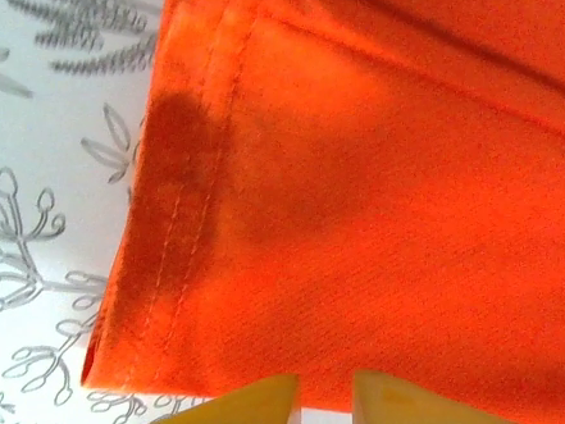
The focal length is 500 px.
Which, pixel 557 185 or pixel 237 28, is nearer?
pixel 237 28

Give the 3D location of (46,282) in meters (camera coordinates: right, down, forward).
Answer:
(-0.056, 0.017, 0.122)

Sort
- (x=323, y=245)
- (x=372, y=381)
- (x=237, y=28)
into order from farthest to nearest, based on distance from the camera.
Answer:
(x=323, y=245)
(x=237, y=28)
(x=372, y=381)

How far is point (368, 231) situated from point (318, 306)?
0.024m

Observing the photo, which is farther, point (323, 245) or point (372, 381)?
point (323, 245)

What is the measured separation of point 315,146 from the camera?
119 millimetres

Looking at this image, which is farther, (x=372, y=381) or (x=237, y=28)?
(x=237, y=28)

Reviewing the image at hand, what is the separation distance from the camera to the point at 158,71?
10.9 cm

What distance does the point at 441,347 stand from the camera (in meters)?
0.141

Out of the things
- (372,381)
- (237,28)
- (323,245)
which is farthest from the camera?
(323,245)

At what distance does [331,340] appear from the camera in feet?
0.437

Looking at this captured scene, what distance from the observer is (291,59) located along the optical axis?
11.2cm

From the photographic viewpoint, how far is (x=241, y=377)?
0.131 meters

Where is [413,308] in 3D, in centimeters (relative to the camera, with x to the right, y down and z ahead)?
(3.6, 2.7, 13.6)

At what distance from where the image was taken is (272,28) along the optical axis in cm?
10.9

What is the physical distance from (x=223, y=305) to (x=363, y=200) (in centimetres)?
4.3

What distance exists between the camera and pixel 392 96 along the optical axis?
0.392 feet

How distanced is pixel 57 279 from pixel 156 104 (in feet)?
0.161

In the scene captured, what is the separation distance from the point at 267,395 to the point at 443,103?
0.273 ft

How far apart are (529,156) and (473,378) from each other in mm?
68

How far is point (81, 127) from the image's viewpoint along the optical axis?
0.375 ft

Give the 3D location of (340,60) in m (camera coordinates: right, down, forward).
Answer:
(0.013, -0.035, 0.114)
